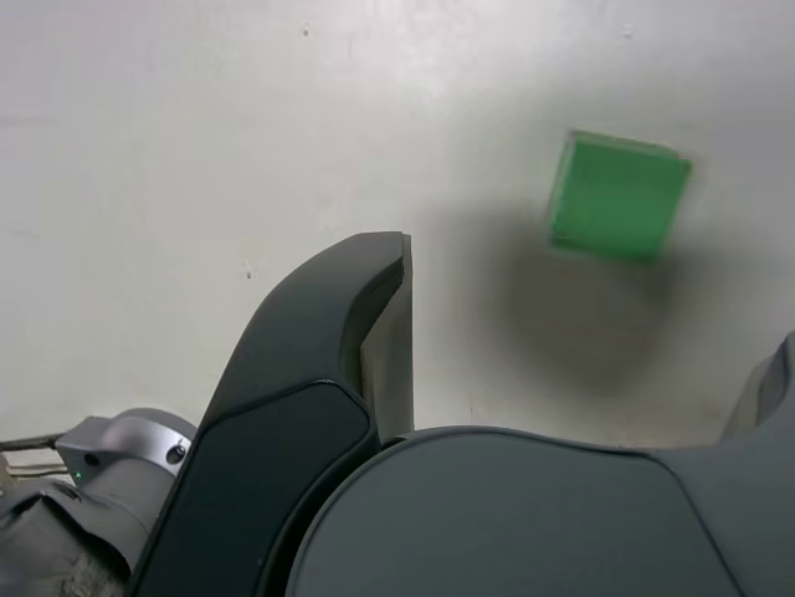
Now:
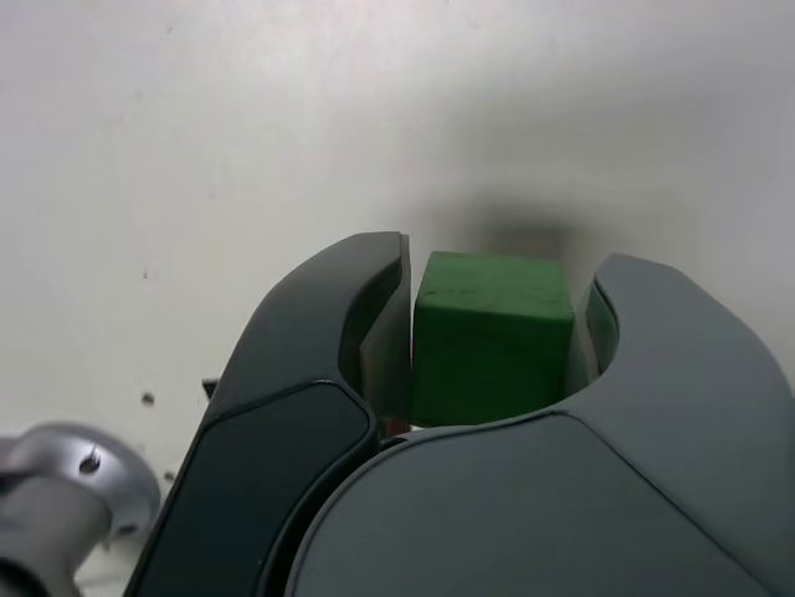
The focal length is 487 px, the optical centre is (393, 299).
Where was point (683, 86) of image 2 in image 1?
out of view
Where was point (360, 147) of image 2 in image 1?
[485, 156]
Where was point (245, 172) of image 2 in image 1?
[362, 176]
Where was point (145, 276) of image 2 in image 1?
[250, 274]
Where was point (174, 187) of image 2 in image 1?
[290, 187]
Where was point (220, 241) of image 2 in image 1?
[328, 244]
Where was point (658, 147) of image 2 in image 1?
out of view
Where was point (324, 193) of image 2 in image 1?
[442, 201]
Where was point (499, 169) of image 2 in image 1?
hidden
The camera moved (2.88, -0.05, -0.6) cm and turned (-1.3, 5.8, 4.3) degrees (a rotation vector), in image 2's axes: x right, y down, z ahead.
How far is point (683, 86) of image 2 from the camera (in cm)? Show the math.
Match in image 1: out of view, so can't triangulate
Estimated depth ≈ 19.5 cm
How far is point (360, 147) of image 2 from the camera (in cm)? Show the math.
Match in image 1: (485, 156)
Lens distortion: small
Corrected for the turn = (485, 156) rotated by (1.3, -5.8, -4.3) degrees = (424, 141)
Parallax in x = 424 - 360 = 64 px
Pixels from centre = 424 - 393 = 31 px
Depth = (focal length · move right - pixels from centre · move ahead) / parallax = (487 · 2.88 - 31 · (-0.6)) / 64 = (1402.56 - (-18.6)) / 64 = 1421.16 / 64 = 22.2 cm
